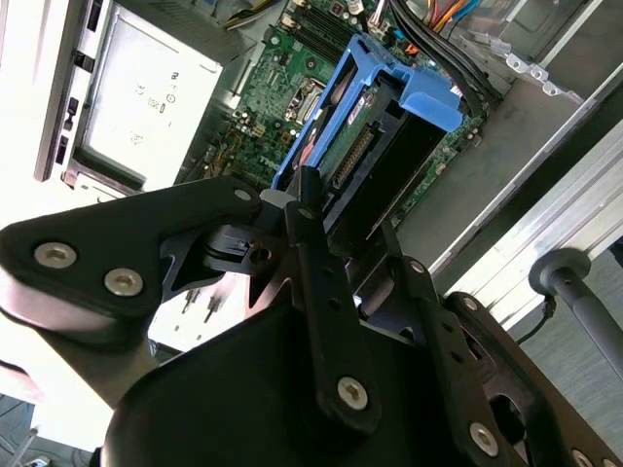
<question>Quick one: depth of the surface at (570, 187)? Tell me briefly.</question>
<answer>It's about 18.8in away.</answer>
<question>Relative to the camera, is the surface at (181, 372) farther off than the surface at (404, 218)? (yes/no)</question>
<answer>no</answer>
<question>Let me know the depth of the surface at (24, 306). Tell me briefly.</question>
<answer>2.5in, roughly.</answer>
